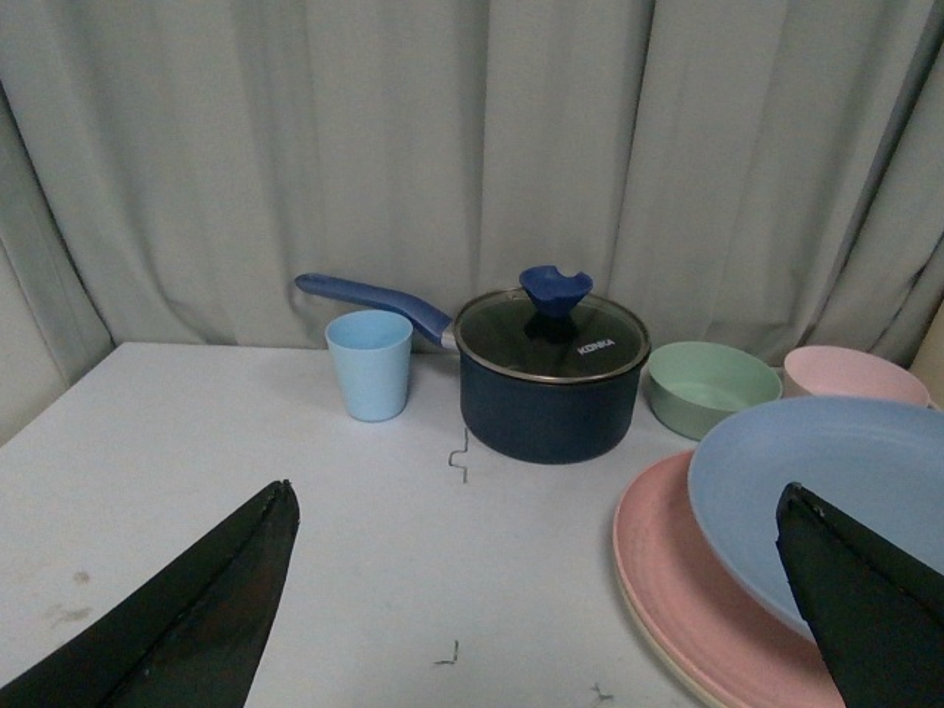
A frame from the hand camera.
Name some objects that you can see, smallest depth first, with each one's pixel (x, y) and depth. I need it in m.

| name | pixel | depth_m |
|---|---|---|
| pink plate | [729, 651] | 0.343 |
| blue plate | [881, 463] | 0.428 |
| light blue cup | [370, 350] | 0.493 |
| dark blue saucepan | [491, 418] | 0.498 |
| gray curtain | [766, 180] | 0.525 |
| pink bowl | [813, 369] | 0.594 |
| green bowl | [692, 387] | 0.601 |

